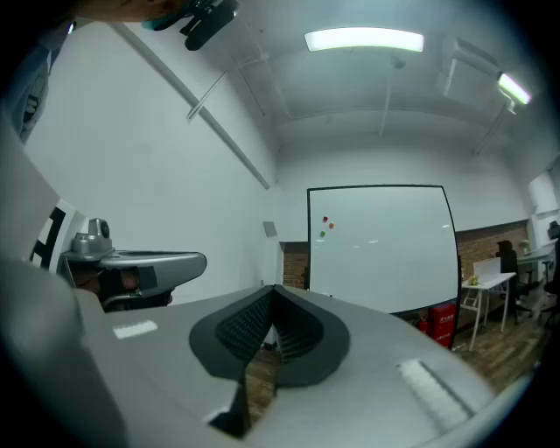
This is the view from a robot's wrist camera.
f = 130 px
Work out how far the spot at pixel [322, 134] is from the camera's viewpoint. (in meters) 1.844 m
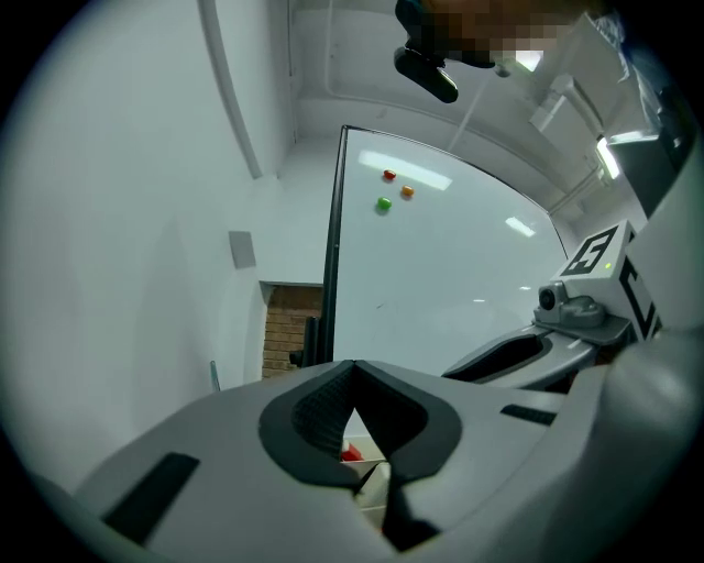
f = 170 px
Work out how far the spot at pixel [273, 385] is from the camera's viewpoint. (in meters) 0.064 m
